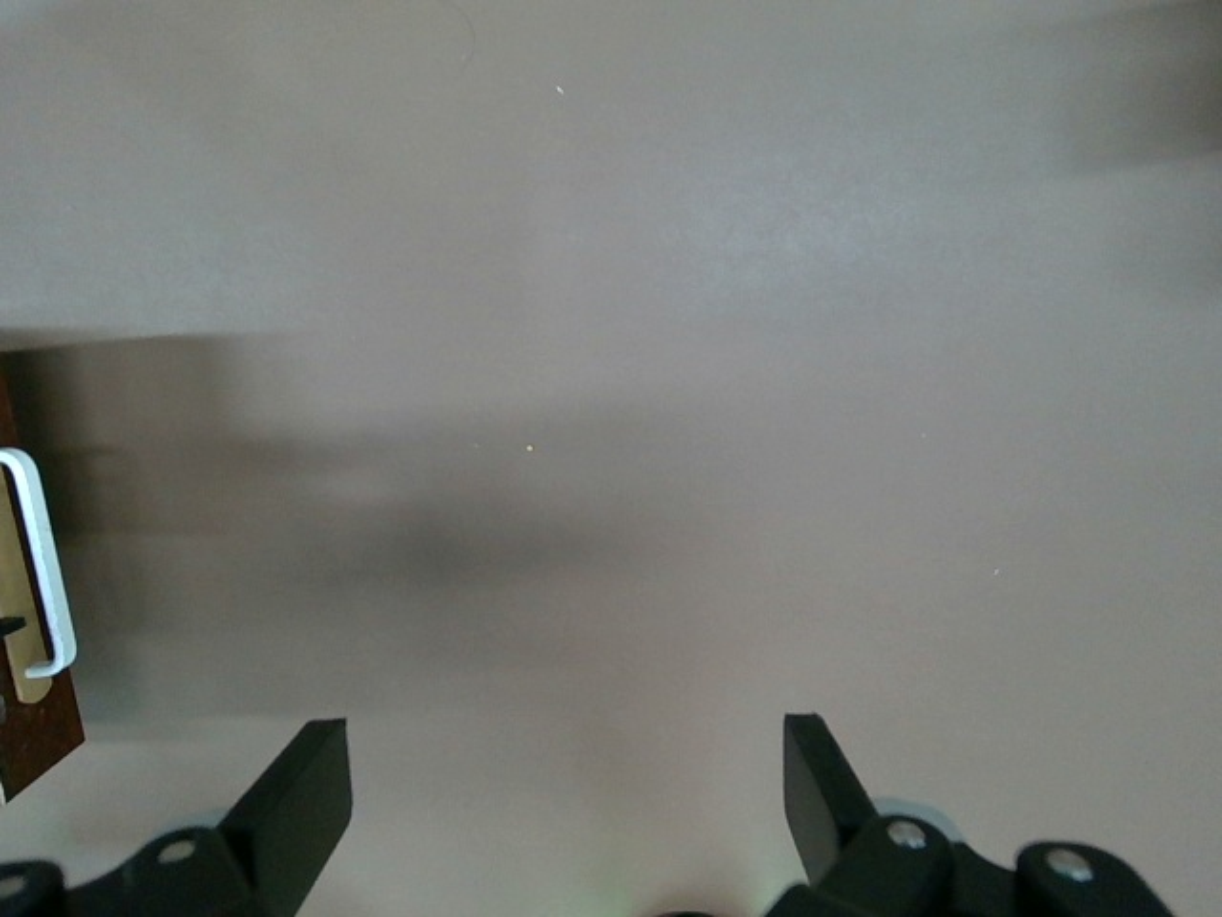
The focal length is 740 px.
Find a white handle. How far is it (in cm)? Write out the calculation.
Position in the image: (31, 501)
Opposite edges: (26, 453), (52, 675)
Apparent size = sqrt((52 - 26)**2 + (675 - 453)**2) = 224 px
Actual size ~ 16.1 cm
Depth = focal length * actual size / apparent size = 740 * 16.1 / 224 = 53.2 cm
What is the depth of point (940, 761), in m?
0.630
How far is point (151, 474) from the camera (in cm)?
64.9
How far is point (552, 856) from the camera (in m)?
0.689
